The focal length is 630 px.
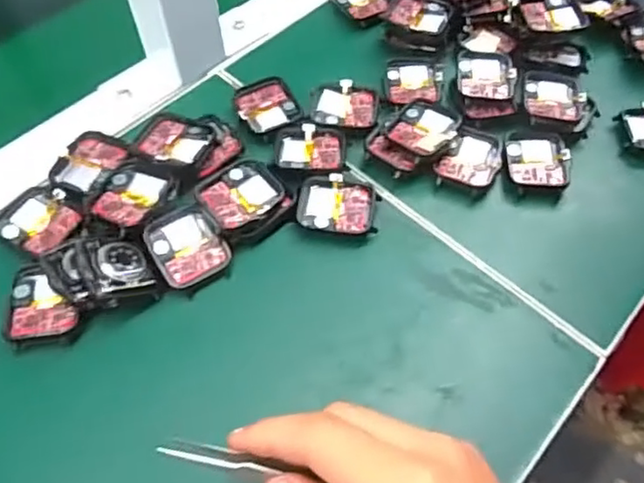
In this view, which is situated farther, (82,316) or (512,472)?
(82,316)

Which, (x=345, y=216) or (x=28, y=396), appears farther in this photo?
(x=345, y=216)

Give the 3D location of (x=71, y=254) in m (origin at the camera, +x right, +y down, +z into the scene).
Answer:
(-0.127, 0.005, 0.334)

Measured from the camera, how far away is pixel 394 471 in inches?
9.14

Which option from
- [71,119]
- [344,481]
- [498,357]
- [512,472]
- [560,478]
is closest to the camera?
[344,481]

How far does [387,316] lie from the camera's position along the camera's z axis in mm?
336

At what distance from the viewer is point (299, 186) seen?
36.6 cm

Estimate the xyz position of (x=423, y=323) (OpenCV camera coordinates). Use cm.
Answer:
(5.3, 4.1, 33.4)

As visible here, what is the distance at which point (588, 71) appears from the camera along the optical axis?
0.415 metres

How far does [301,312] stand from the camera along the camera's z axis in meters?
0.342

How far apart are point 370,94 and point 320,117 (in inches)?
1.51

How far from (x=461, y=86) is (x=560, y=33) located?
0.252 ft

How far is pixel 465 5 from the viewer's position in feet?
1.395

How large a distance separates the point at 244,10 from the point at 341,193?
181 millimetres

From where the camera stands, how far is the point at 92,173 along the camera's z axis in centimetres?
38.0

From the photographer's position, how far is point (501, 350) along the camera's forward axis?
1.070 feet

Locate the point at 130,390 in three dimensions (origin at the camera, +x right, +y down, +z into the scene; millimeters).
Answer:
(-92, 70, 323)

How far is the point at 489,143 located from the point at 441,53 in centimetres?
8.3

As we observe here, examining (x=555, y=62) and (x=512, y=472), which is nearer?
(x=512, y=472)

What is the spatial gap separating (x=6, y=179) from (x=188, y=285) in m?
0.130

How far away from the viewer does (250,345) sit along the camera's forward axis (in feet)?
1.101

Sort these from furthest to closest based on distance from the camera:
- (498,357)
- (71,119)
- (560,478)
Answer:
(560,478) > (71,119) > (498,357)

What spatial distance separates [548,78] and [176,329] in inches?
10.89
